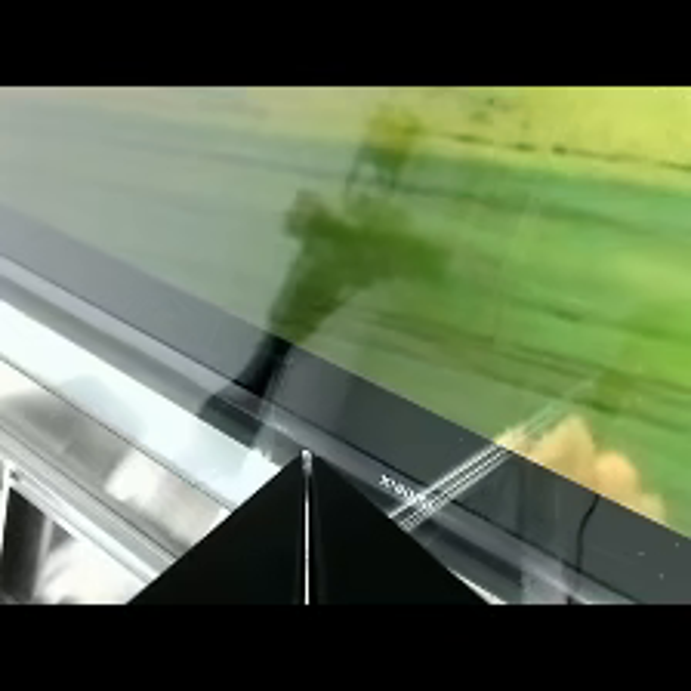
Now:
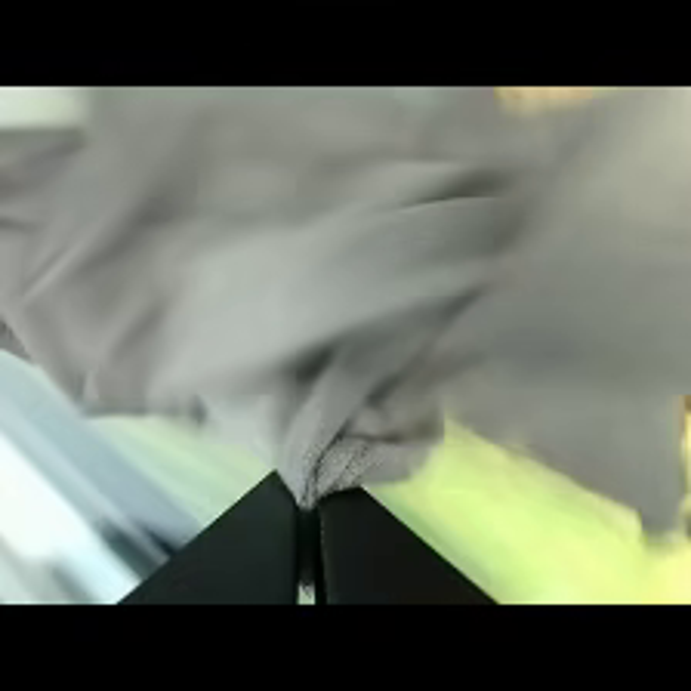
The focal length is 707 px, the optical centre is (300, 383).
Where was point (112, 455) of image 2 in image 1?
[54, 238]
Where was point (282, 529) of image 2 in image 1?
on the gripper
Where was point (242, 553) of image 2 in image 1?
on the gripper
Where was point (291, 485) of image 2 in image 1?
on the gripper
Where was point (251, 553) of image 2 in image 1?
on the gripper
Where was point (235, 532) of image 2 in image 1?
on the gripper
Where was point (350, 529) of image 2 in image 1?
on the gripper
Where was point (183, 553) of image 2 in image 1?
on the gripper
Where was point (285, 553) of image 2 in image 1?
on the gripper
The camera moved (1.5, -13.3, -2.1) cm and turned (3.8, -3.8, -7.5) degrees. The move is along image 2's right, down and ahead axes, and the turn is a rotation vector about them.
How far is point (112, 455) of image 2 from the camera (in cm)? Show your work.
Same point in image 1: (54, 238)
Lens distortion: small
With the camera's turn undone = (54, 238) rotated by (-3.8, 3.8, 7.5) degrees = (125, 262)
Disparity in y = 262 − 455 = -193 px
Pixels from centre = 262 − 383 = -121 px
Depth = (focal length × move down − pixels from centre × move ahead) ÷ disparity = (707 × (-13.3) − (-121) × (-2.1)) ÷ (-193) = (-9403.1 − 254.1) ÷ (-193) = -9657.2 ÷ (-193) = 50.0 cm
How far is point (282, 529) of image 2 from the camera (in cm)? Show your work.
Same point in image 1: it moves with the camera, so can't triangulate
Depth by eye ≈ 12.5 cm
